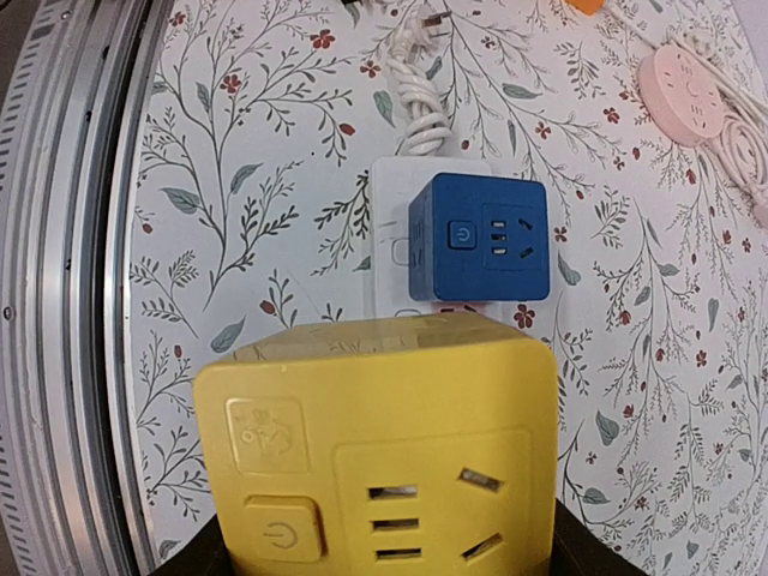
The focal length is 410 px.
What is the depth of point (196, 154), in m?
0.257
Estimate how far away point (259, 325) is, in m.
0.256
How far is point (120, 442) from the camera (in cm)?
24.7
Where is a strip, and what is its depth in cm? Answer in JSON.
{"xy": [390, 222], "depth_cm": 23.9}
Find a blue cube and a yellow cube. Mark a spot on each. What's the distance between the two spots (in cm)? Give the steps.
Blue cube: at (481, 235), depth ~ 18.3 cm
Yellow cube: at (384, 457), depth ~ 5.8 cm
Offset across the image ~ 6.5 cm
Depth offset = 18.3 - 5.8 = 12.5 cm
Straight-line distance = sqrt(offset across the image**2 + depth offset**2) = sqrt(6.5**2 + 12.5**2) = 14.1 cm
